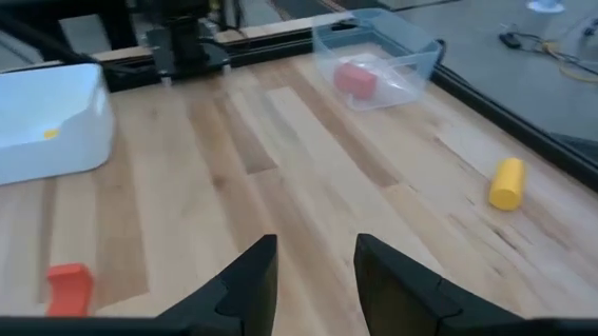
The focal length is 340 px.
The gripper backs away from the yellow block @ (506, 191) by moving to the left.
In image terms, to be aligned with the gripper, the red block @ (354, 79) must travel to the left.
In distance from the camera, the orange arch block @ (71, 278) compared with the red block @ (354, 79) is closer.
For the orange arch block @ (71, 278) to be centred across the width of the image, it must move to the right.
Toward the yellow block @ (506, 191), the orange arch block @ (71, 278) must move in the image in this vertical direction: up.
